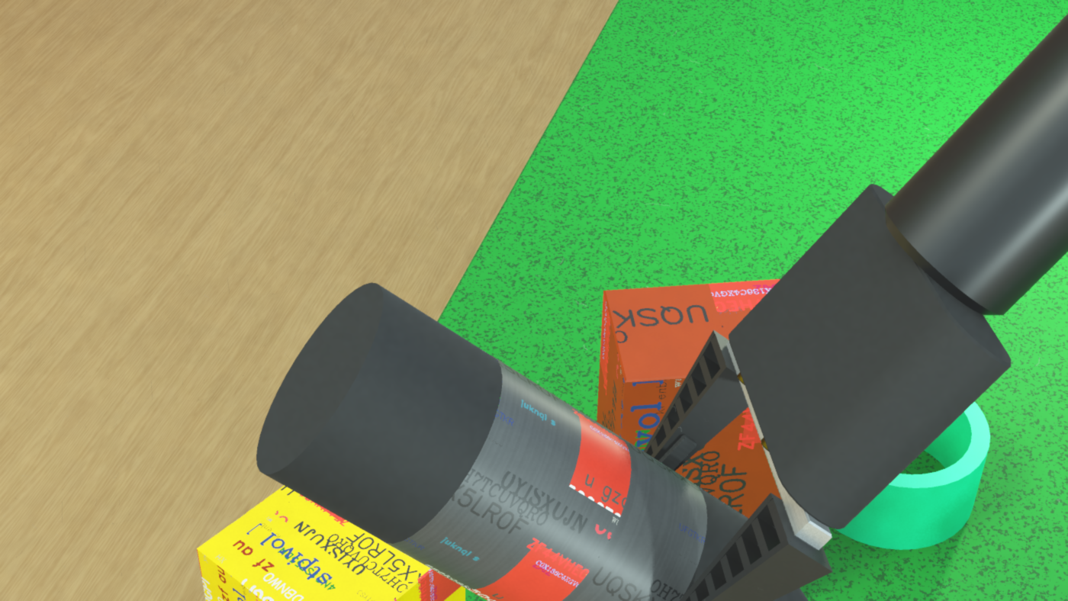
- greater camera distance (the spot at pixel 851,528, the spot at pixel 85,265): The spot at pixel 85,265
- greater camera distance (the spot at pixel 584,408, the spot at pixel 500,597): The spot at pixel 584,408
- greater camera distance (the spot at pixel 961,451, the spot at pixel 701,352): The spot at pixel 961,451
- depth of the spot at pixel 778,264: 42.4 inches
